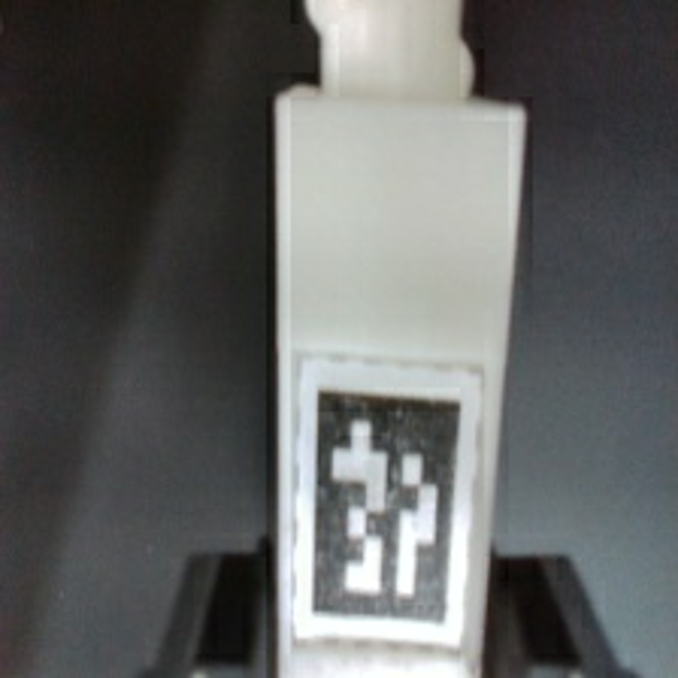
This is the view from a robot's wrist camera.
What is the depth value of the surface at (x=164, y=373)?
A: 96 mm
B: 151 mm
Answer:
A: 96 mm
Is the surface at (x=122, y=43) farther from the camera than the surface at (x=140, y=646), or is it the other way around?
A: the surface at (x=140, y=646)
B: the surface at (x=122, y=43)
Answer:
A: the surface at (x=140, y=646)
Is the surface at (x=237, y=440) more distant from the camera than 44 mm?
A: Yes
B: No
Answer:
A: Yes
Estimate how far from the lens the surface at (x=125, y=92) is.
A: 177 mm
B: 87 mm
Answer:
B: 87 mm
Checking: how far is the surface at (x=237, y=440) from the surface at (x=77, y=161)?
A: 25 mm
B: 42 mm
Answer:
B: 42 mm
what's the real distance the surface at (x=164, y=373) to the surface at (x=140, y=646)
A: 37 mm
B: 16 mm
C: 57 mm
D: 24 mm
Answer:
A: 37 mm
